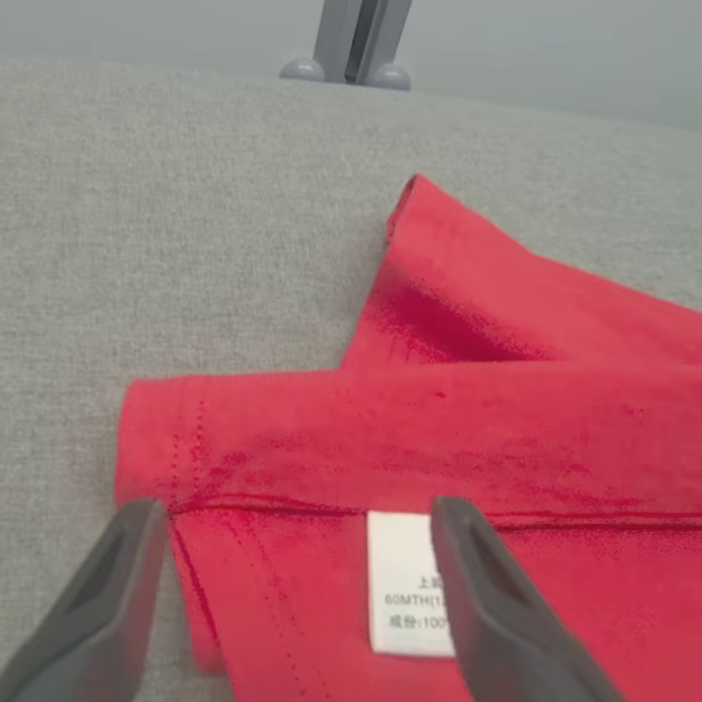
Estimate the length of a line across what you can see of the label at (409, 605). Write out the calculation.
Real span ~ 3.0 cm
Edges: (408, 513), (411, 656)
Apparent span = sqrt((411 - 408)**2 + (656 - 513)**2) = 143 px
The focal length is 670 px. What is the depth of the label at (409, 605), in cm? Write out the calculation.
Depth = focal length * real span / apparent span = 670 * 3.0 / 143 = 14.1 cm
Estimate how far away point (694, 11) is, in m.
0.560
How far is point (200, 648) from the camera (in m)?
0.133
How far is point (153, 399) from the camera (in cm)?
15.1
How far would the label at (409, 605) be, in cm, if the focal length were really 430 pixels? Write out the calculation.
Depth = focal length * real span / apparent span = 430 * 3.0 / 143 = 9.0 cm
